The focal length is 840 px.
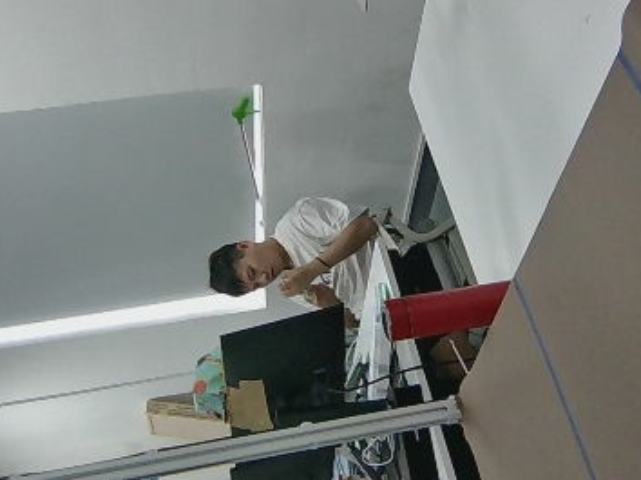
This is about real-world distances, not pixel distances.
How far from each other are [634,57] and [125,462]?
95.1 centimetres

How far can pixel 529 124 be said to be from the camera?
1194 millimetres

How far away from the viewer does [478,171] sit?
4.641ft

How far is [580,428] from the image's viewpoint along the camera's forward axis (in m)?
0.95

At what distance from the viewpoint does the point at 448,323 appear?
4.122 feet

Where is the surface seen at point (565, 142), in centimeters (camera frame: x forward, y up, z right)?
(109.7, 12.9, 32.5)

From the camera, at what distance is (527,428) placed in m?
1.11

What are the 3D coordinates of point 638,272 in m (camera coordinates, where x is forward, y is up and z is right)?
(0.772, -0.030, 0.293)

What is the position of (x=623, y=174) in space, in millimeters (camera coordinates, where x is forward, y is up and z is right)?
(767, 60, 280)

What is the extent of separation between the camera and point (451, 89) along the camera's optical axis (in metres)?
1.49

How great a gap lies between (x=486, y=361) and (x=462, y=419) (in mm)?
190

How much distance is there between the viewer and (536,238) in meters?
0.98

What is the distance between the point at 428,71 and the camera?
160.3 cm

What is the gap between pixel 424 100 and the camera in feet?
5.43
